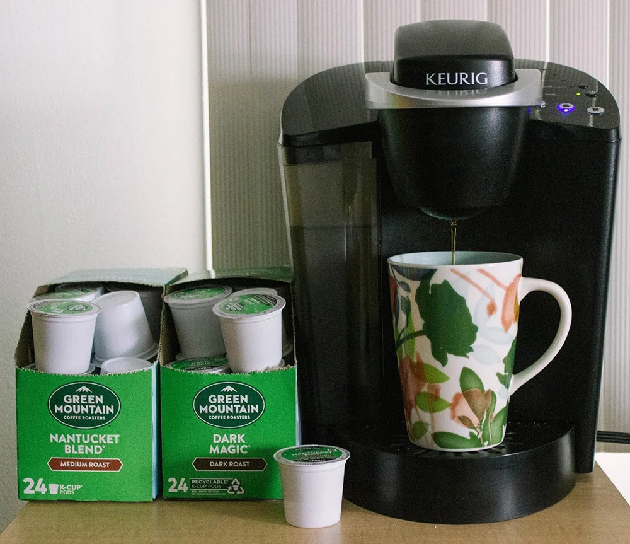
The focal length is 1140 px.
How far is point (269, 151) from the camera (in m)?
0.988
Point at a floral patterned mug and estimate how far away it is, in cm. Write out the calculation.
Pixel: (463, 344)
Edges: (453, 450), (469, 251)
Span in pixels = √((469 − 453)² + (450 − 251)²) = 200 px
Actual span ≈ 13.3 cm
Distance = focal length × actual span / span in pixels = 1140 × 13.3 / 200 = 75.8 cm
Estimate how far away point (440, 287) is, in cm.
75.0
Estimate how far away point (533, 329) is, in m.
0.820
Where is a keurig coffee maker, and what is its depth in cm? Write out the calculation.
Pixel: (407, 202)
Edges: (445, 24), (453, 519)
Span in pixels = √((453 − 445)² + (519 − 24)²) = 495 px
Actual span ≈ 34.5 cm
Distance = focal length × actual span / span in pixels = 1140 × 34.5 / 495 = 79.5 cm
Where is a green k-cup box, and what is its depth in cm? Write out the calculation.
Pixel: (89, 412)
Edges: (75, 499), (111, 270)
Span in pixels = √((111 − 75)² + (499 − 270)²) = 232 px
Actual span ≈ 16.1 cm
Distance = focal length × actual span / span in pixels = 1140 × 16.1 / 232 = 79.1 cm
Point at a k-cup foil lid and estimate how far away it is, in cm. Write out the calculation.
Pixel: (311, 454)
Edges: (273, 456), (349, 454)
Span in pixels = √((349 − 273)² + (456 − 454)²) = 76 px
Actual span ≈ 5.1 cm
Distance = focal length × actual span / span in pixels = 1140 × 5.1 / 76 = 76.5 cm
